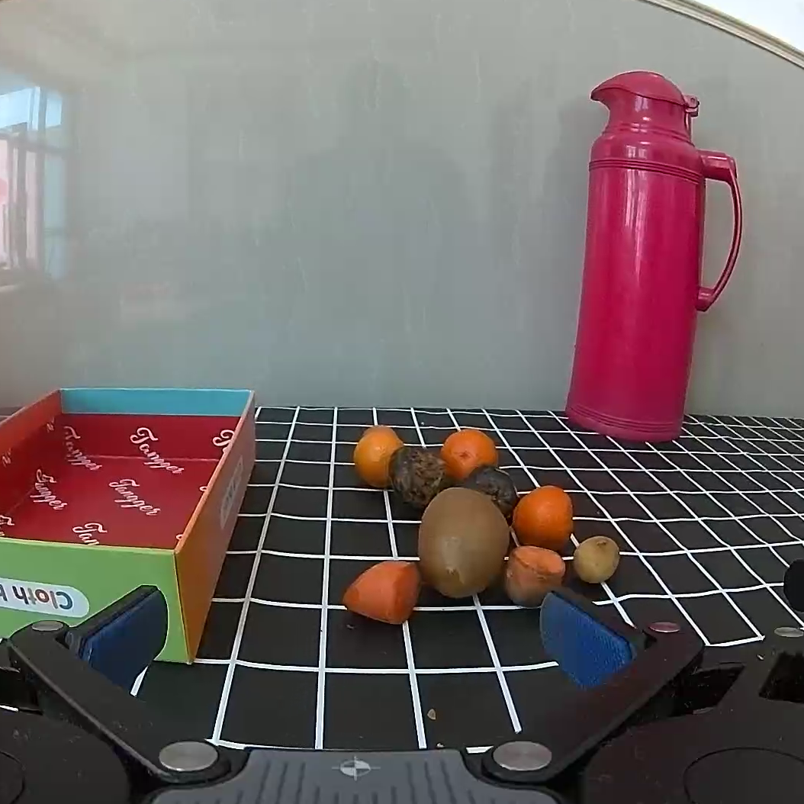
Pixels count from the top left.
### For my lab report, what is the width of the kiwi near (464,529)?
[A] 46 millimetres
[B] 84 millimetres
A

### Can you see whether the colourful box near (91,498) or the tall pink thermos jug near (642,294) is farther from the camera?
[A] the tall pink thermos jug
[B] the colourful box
A

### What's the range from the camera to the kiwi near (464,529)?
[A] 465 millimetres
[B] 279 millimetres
B

